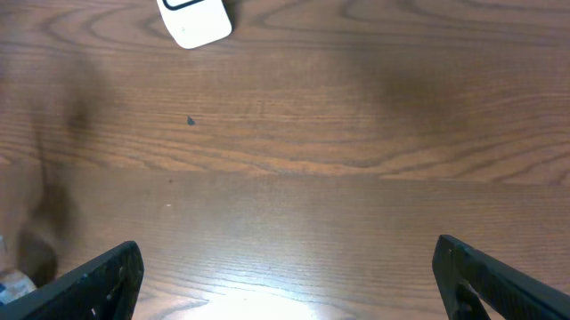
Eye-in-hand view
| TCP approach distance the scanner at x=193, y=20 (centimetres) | 38.5 |
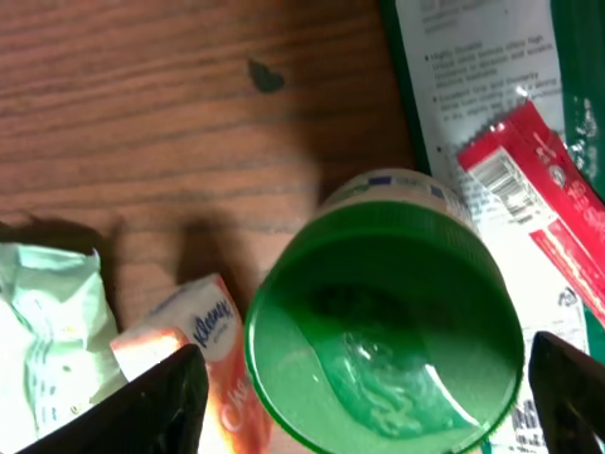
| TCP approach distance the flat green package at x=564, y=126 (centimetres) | 7.6 |
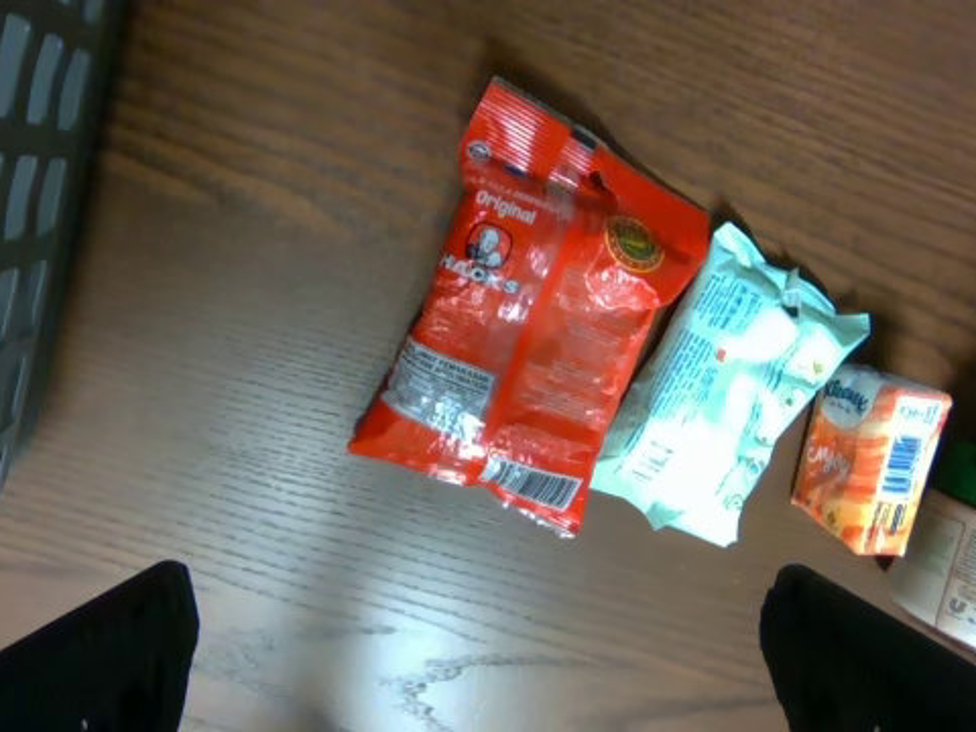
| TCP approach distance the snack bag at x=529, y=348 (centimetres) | 17.4 |
